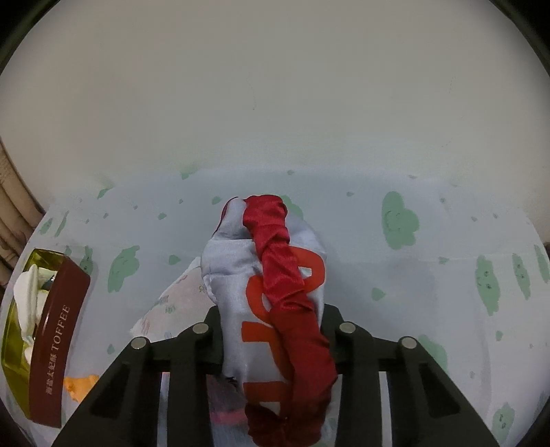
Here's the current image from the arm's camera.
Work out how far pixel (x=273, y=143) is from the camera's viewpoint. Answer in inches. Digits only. 9.0
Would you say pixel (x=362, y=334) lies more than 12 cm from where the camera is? No.
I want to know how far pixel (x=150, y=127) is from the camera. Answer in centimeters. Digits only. 21.0
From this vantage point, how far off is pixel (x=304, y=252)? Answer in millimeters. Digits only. 101
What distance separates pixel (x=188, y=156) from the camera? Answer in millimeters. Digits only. 246
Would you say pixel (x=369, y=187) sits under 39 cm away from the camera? Yes.
